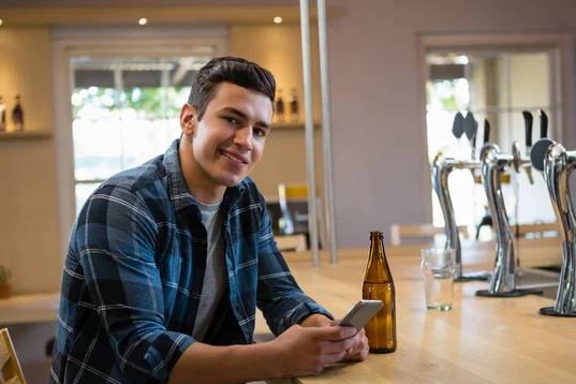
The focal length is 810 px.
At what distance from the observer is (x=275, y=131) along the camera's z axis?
532 cm

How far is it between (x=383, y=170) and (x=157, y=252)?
448cm

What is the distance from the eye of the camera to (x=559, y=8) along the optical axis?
6.03 meters

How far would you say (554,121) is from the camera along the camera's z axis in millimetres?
6041

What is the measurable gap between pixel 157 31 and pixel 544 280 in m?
3.86

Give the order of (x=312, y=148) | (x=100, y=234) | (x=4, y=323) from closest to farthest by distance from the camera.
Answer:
(x=100, y=234), (x=312, y=148), (x=4, y=323)

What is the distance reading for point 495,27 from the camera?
19.5ft

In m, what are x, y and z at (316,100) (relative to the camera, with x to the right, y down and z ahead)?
(0.19, -0.61, 5.33)

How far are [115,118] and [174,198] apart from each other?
4.04m

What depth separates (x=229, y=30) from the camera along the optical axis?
17.5 feet

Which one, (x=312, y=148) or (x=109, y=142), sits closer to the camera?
(x=312, y=148)

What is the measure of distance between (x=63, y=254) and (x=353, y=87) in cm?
229

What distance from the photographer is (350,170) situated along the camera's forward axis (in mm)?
5687

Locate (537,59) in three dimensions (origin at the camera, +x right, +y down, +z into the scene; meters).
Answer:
(1.86, -0.99, 6.03)

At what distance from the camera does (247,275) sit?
1.52 metres

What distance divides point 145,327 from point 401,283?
3.22ft

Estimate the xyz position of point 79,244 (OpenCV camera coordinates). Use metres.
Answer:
(-0.33, 0.08, 1.28)

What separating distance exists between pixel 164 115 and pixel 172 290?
4107mm

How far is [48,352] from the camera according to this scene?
4.43 metres

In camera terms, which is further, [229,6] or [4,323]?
[229,6]

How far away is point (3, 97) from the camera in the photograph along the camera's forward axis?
198 inches

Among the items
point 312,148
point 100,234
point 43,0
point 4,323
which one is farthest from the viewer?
point 43,0

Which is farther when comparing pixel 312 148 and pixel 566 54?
pixel 566 54
